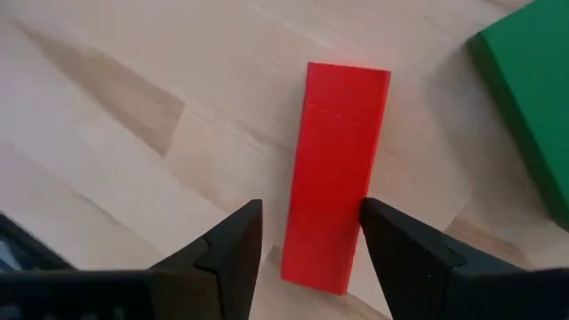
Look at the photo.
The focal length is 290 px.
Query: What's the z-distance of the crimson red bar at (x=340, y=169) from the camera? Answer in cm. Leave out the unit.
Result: 10.6
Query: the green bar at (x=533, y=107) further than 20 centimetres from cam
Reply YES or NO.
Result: NO
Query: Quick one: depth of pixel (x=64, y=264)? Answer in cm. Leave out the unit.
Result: 18.4
